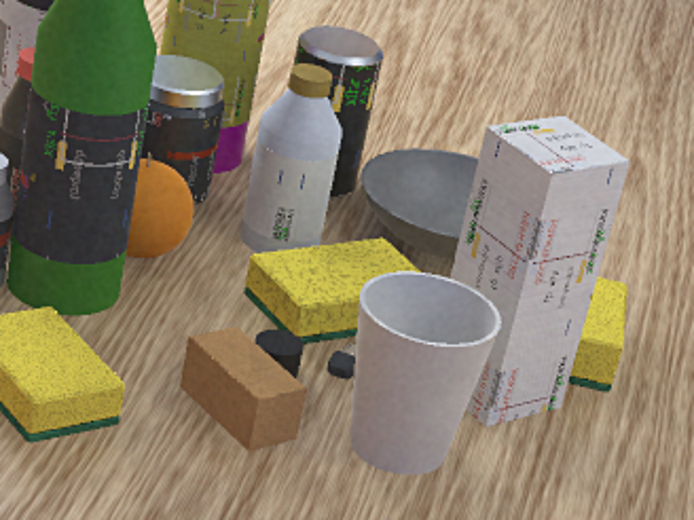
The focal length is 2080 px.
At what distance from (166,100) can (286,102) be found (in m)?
0.091

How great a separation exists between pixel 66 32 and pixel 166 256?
0.234 m

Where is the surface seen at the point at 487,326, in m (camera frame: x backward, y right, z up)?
(-1.318, 0.089, -0.042)

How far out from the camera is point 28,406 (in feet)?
4.169

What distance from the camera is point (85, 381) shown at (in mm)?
1294

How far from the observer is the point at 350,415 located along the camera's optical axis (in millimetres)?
1373

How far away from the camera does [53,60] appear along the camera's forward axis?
1.339m

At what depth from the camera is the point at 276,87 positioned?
5.942 ft

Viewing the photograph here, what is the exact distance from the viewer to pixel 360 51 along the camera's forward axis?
5.243ft

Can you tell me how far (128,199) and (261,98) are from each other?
0.404 m

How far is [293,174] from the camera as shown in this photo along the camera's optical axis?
1510mm

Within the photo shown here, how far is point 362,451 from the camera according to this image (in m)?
1.327

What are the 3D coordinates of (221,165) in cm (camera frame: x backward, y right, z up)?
(-164.5, -9.8, 7.3)

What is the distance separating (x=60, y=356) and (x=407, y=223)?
334mm
